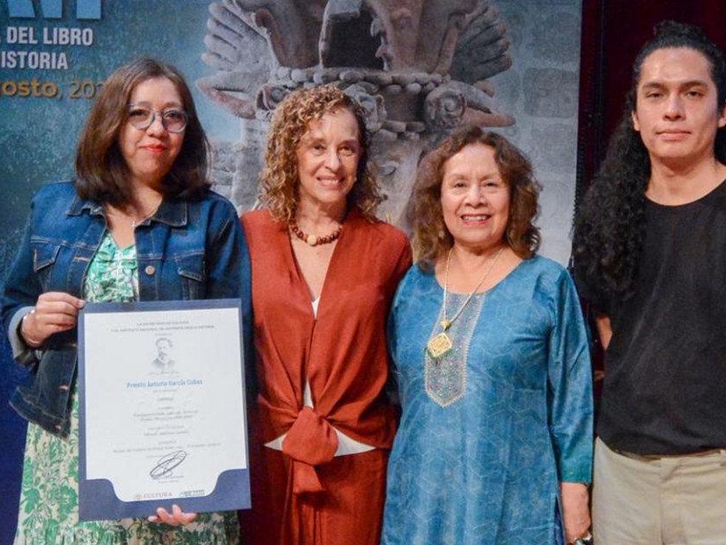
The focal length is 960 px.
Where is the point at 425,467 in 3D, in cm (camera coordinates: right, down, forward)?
(15, 45, 224)

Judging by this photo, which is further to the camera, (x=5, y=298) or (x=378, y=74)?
(x=378, y=74)

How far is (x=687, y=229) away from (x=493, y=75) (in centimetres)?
162

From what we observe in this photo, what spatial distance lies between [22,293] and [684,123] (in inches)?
60.7

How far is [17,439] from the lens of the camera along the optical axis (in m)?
3.66

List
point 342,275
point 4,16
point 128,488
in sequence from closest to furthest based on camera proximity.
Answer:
1. point 128,488
2. point 342,275
3. point 4,16

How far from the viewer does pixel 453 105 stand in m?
3.54

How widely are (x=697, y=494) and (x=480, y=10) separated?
207 centimetres

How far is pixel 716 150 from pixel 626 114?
0.74 feet

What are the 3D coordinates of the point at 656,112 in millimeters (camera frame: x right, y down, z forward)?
(634, -346, 2058)

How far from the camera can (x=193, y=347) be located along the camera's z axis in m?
2.06

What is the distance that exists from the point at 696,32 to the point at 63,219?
147 centimetres

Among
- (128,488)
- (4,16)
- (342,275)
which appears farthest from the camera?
(4,16)

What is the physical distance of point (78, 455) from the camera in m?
2.06

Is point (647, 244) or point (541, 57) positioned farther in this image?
point (541, 57)

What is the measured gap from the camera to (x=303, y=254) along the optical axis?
2.42m

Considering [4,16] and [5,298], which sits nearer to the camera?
[5,298]

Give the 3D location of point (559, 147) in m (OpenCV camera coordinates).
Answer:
(0.73, -0.46, 3.55)

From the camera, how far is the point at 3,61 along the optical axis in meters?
3.43

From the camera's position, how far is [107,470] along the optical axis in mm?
1999

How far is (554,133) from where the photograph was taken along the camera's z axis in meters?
3.54

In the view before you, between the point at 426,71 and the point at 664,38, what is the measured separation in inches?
58.7

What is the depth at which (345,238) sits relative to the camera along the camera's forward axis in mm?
2418
